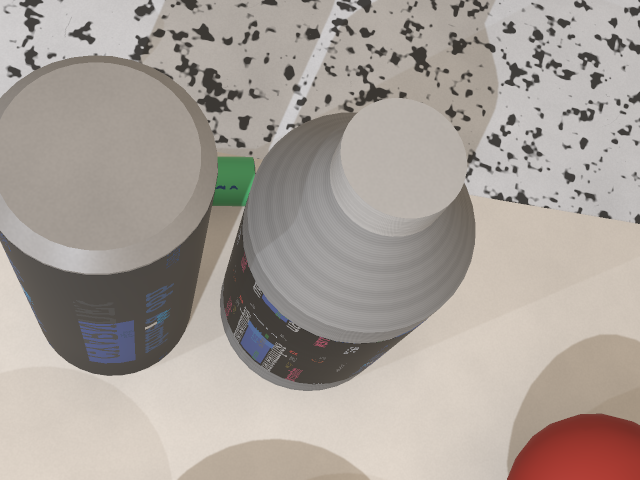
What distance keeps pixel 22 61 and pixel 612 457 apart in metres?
0.253

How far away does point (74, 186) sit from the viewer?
0.201m

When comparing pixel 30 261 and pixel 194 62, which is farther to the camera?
pixel 194 62

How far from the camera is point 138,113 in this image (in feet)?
0.686

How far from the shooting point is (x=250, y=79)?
36.7cm

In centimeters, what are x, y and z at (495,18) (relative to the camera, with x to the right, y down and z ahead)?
(7.5, -9.5, 39.7)

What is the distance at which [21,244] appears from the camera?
0.650 ft

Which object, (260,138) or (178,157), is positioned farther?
(260,138)

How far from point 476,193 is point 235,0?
125 millimetres

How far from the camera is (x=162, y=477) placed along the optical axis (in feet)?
1.030

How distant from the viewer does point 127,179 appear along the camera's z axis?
0.204m

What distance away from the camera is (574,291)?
0.363m

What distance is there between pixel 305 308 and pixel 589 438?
11.4 centimetres

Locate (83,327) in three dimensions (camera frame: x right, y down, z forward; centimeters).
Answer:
(-6.4, 2.4, 25.0)

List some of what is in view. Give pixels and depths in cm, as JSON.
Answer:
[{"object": "can", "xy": [106, 207], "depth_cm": 20.1}]

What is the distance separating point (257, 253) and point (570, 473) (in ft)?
0.410

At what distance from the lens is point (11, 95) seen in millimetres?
206

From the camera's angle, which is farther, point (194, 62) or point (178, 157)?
point (194, 62)
